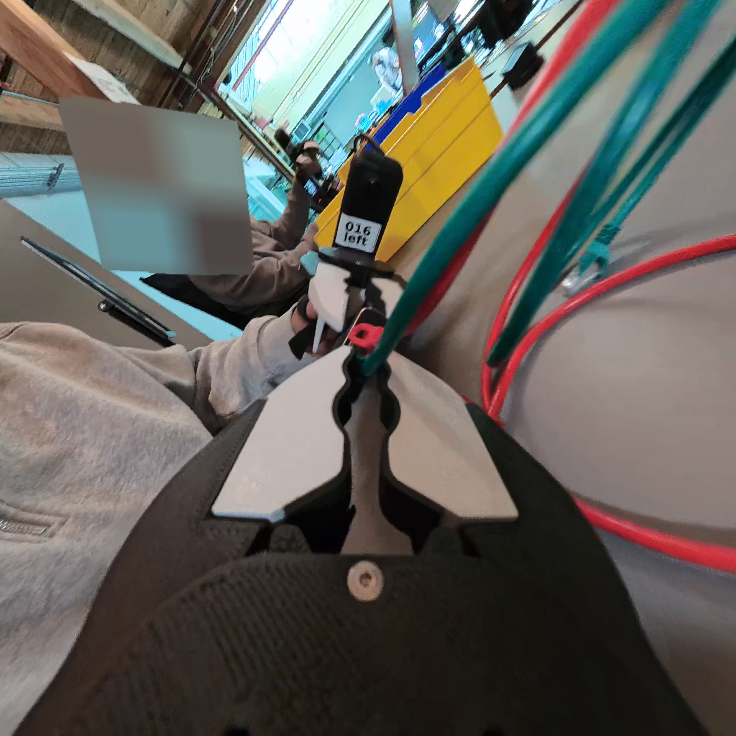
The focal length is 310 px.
Q1. how far away is the plugged-in red connector seen at (364, 334) from the camera in this shot
A. 0.33m
B. 0.14m
C. 0.22m
A1. B

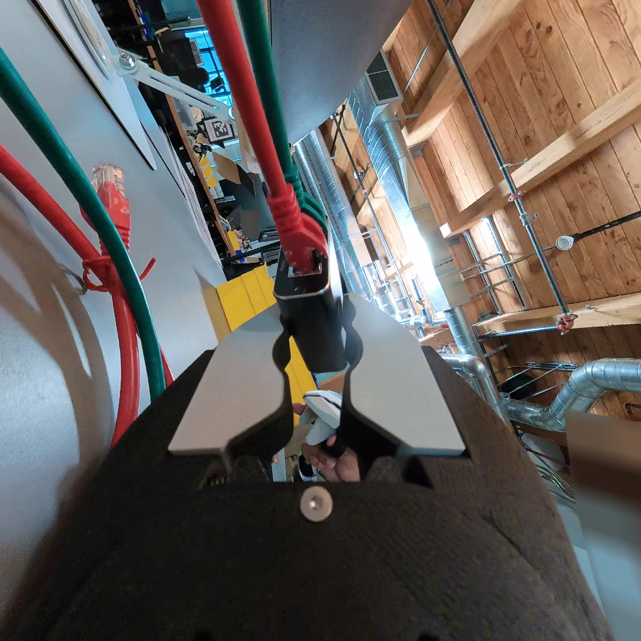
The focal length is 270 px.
Q2. how far away is the switch seen at (312, 323) from the camera in this shot
A. 0.06m
B. 0.11m
A2. B

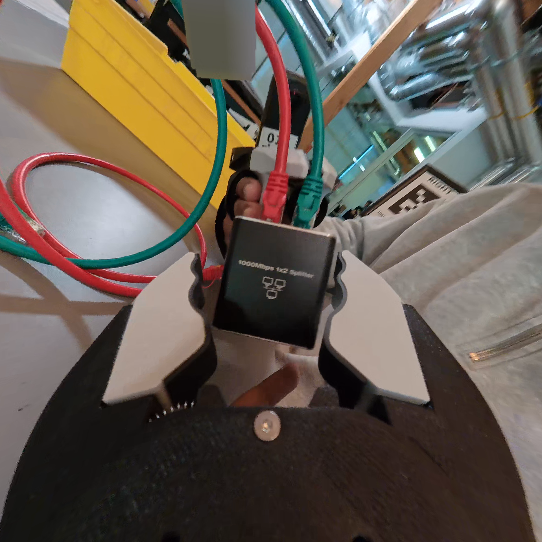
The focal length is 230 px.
Q3. how far away is the switch seen at (275, 287) from the camera in this shot
A. 0.20m
B. 0.10m
C. 0.07m
D. 0.14m
A3. B

